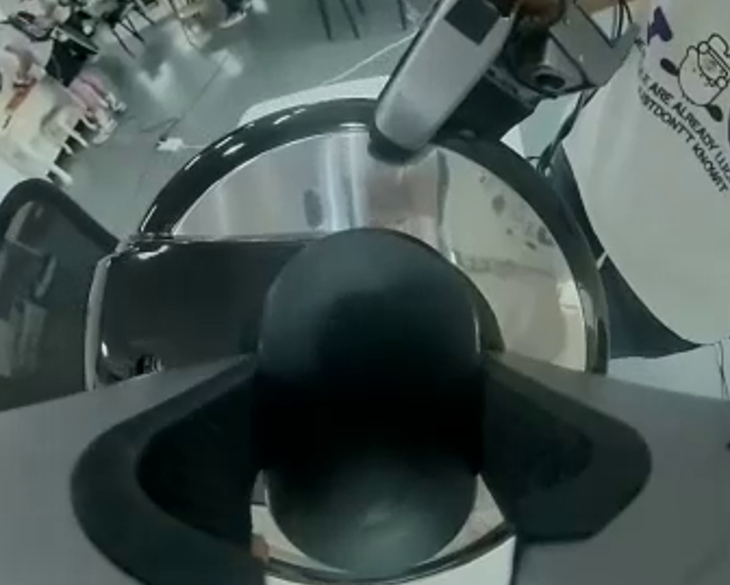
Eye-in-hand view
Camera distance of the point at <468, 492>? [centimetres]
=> 11.2 cm from the camera.
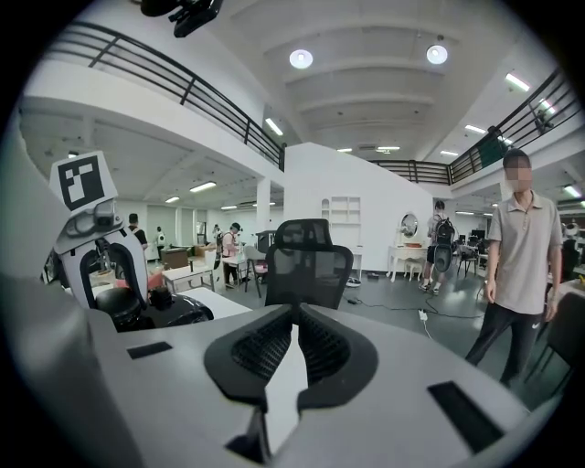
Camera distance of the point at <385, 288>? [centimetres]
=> 280.7 cm from the camera.
